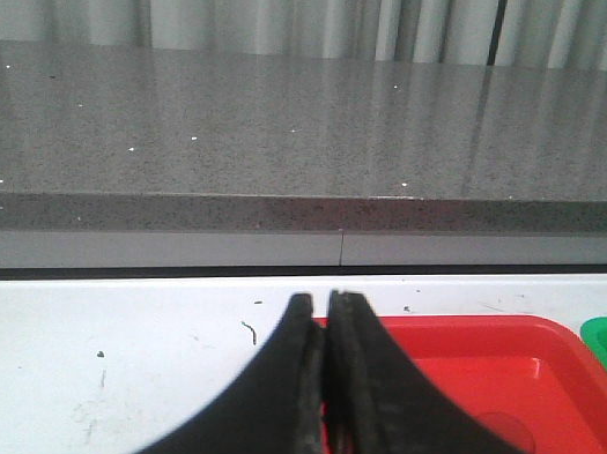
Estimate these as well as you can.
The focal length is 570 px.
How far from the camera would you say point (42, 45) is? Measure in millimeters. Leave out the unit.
1074
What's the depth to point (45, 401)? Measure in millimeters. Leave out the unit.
446
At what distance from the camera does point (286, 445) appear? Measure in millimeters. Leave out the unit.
68
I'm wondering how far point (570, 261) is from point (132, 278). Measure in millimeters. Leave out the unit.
481
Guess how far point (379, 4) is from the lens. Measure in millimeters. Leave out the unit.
1123
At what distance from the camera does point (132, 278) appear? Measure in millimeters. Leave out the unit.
595
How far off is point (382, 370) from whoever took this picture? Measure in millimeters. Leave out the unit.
87
